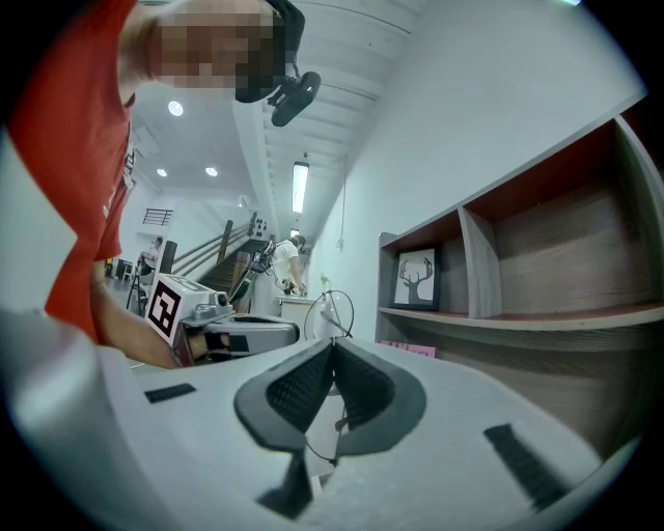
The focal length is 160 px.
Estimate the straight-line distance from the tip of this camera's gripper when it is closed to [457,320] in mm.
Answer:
260

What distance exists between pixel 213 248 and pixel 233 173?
6.882ft

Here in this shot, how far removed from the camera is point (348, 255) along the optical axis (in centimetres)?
138.8

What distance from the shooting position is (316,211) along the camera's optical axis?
11.234 ft

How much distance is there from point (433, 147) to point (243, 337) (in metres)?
0.793

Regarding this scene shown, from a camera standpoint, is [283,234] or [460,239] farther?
[283,234]

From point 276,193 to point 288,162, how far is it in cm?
93.6

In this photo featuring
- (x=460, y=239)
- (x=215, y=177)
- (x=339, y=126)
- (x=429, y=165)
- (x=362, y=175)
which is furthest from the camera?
(x=215, y=177)

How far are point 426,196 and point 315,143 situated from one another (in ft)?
6.321

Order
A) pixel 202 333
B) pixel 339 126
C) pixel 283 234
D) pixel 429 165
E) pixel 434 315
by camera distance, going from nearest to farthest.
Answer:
pixel 202 333, pixel 434 315, pixel 429 165, pixel 339 126, pixel 283 234

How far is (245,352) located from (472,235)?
15.36 inches

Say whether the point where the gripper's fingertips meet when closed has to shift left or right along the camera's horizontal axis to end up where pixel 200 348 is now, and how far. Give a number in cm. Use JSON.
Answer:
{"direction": "left", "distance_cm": 14.1}

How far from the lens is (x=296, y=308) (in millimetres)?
1301

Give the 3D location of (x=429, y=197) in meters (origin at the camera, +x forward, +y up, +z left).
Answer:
(0.509, 0.235, -0.353)

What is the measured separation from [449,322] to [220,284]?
4118 mm

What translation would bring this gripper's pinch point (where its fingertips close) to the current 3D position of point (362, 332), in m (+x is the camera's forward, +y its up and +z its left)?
(0.777, -0.380, -0.177)

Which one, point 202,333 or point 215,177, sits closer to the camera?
point 202,333

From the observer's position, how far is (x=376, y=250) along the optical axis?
886 mm

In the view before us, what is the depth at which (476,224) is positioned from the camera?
0.241 m

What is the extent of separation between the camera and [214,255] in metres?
3.659

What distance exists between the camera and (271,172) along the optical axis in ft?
7.741

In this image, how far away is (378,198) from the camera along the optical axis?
3.088 ft

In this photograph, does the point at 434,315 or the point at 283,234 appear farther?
the point at 283,234

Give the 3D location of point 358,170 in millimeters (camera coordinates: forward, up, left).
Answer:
(1402, 883, -236)

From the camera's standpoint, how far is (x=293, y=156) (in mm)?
2018

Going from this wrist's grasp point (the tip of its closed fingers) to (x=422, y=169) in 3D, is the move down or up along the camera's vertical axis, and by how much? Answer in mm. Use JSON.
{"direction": "up", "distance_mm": 430}

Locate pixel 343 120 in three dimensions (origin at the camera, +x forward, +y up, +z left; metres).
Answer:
(1.438, 1.604, -0.109)
